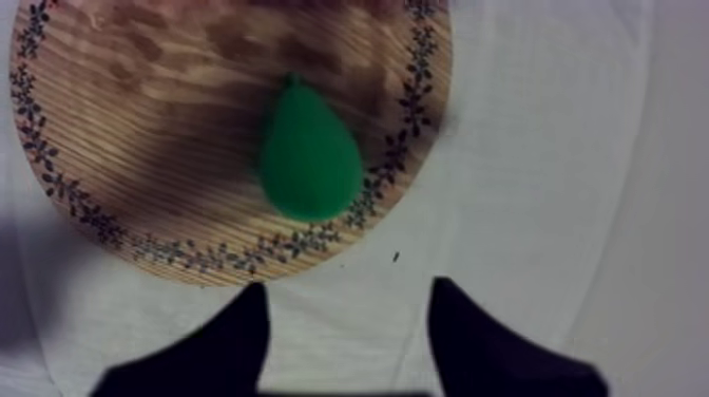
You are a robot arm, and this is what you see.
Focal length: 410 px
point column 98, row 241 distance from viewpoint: 0.236 m
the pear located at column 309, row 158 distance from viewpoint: 0.216 m
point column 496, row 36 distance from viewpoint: 0.269 m
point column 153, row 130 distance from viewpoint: 0.234 m
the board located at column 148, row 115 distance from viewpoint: 0.230 m
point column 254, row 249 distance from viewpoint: 0.269 m
